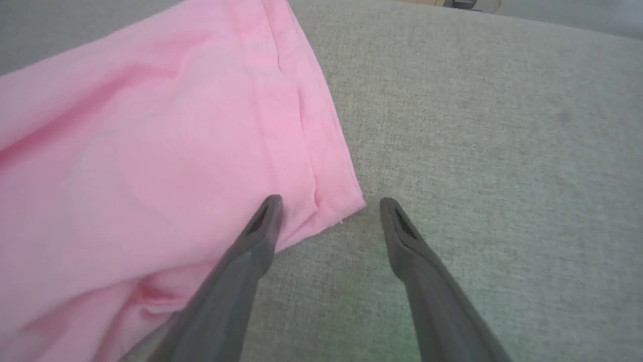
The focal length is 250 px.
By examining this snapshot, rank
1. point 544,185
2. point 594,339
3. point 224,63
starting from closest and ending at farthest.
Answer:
point 594,339 < point 544,185 < point 224,63

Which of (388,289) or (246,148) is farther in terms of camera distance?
(246,148)

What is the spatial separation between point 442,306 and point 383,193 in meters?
0.06

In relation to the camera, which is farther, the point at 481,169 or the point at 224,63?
the point at 224,63

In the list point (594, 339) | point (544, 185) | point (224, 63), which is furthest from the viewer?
point (224, 63)

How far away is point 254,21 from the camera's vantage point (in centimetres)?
17.3

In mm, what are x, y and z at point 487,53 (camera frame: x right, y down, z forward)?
(107, -81, 156)

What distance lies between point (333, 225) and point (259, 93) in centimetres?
8.5

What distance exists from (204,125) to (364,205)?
9.3 centimetres

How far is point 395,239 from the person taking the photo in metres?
0.09

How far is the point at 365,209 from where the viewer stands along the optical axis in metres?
0.12

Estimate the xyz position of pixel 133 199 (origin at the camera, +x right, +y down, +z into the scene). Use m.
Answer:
(-0.091, 0.010, 0.119)

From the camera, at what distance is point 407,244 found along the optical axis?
81 millimetres

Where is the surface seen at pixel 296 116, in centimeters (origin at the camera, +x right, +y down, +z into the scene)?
(-1.3, -3.4, 13.3)

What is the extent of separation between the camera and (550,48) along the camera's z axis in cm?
15.8

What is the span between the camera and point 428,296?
0.216 ft

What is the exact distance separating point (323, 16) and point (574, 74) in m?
0.17

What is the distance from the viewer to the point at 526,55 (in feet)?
0.51

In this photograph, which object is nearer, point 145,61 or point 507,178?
point 507,178

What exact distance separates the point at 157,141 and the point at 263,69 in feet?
0.25

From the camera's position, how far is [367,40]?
164 mm

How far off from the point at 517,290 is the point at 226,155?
0.478 feet

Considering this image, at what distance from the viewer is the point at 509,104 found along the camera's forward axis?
13.9 centimetres
